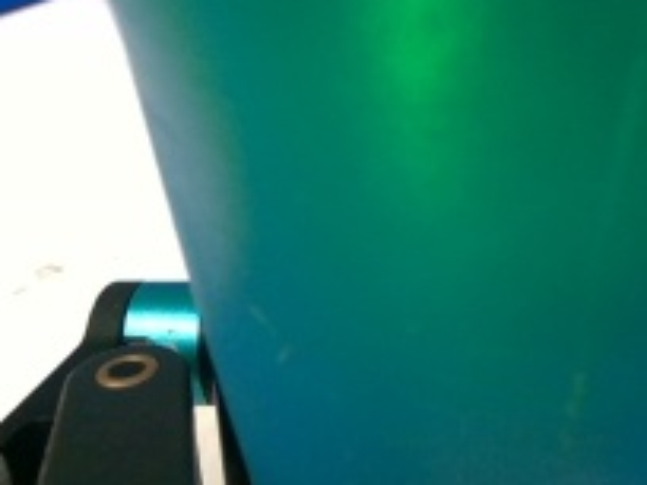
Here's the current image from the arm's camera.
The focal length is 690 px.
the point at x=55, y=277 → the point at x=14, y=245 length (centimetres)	2.5
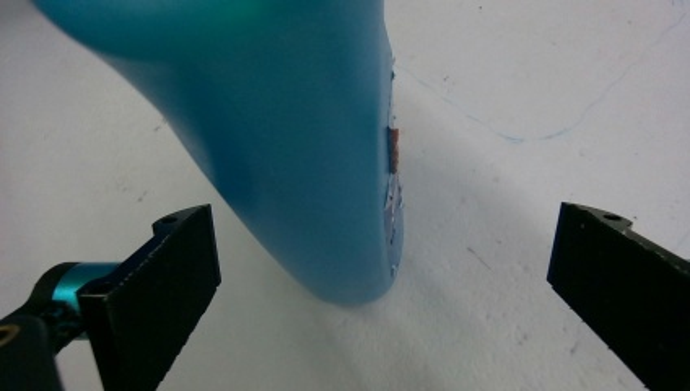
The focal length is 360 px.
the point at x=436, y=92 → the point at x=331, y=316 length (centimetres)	14.7
